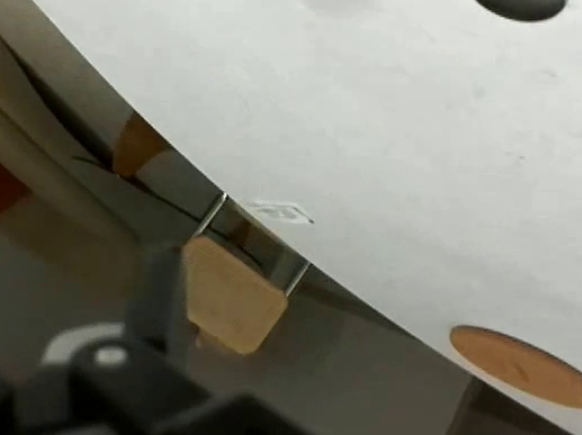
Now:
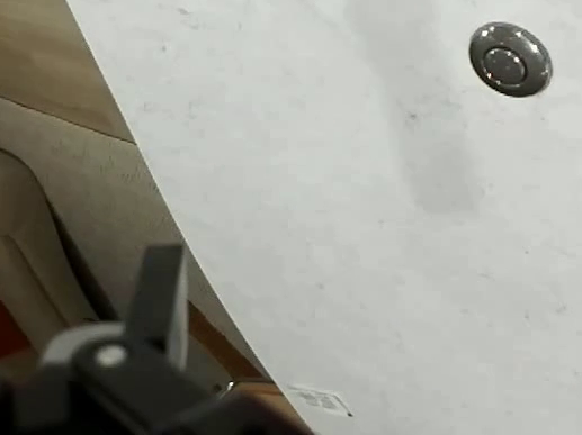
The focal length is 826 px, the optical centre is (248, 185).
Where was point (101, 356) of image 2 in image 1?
on the gripper
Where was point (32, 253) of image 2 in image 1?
[6, 103]
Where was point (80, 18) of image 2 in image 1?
out of view
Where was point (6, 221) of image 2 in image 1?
out of view
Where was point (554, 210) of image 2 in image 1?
out of view
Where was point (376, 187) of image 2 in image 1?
out of view
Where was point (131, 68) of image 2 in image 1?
out of view
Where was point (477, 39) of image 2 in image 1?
out of view
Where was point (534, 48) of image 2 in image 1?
out of view
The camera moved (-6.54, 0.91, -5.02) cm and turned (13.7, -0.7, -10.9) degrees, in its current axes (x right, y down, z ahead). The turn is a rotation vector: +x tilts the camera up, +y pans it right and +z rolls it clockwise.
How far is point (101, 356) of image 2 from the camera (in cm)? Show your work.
Same point in image 1: it moves with the camera, so can't triangulate
Depth by eye: about 11.5 cm
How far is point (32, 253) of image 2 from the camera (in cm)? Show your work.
Same point in image 1: (6, 103)
Lens distortion: small
With the camera's turn undone = (6, 103) rotated by (-13.7, 0.7, 10.9) degrees = (18, 257)
Parallax in x = 18 - 32 = -14 px
Pixels from centre = 18 - 248 = -230 px
Depth = (focal length * move right - pixels from centre * move ahead) / parallax = (826 * (-6.54) - (-230) * (-5.02)) / (-14) = (-5402.04 - 1154.6) / (-14) = -6556.64 / (-14) = 468.3 cm
